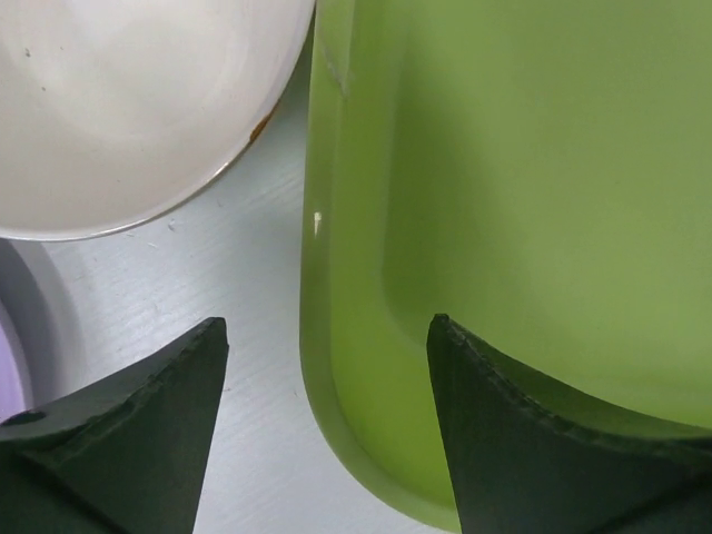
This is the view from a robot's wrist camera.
depth of the point at [511, 438] 8.4 cm
How much distance lies between the point at [602, 363] and the point at [511, 438], point to point? 16.3 cm
Find the depth of the point at [518, 290]. 21.6 cm
I'm wondering how far the point at [709, 189] is from the point at [412, 409]. 16.2 cm
